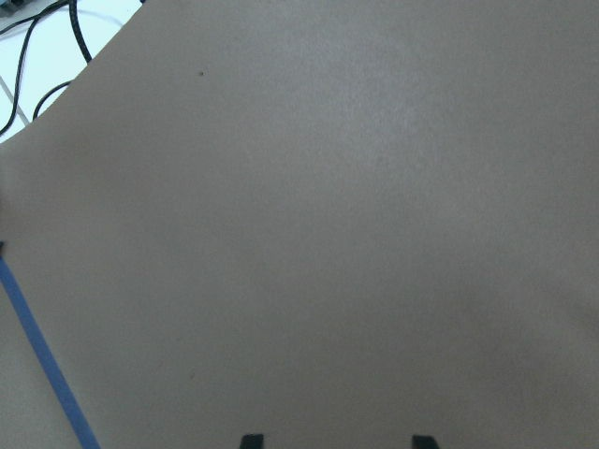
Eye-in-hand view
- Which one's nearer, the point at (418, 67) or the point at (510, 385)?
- The point at (510, 385)
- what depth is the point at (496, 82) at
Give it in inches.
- Roughly 8.4 inches
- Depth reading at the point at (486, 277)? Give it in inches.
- Roughly 7.7 inches
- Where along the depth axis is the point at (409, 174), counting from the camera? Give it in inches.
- Roughly 8.6 inches
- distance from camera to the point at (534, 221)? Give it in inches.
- Roughly 7.7 inches
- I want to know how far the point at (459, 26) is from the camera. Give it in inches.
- Roughly 8.9 inches
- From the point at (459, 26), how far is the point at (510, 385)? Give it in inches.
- Roughly 7.0 inches
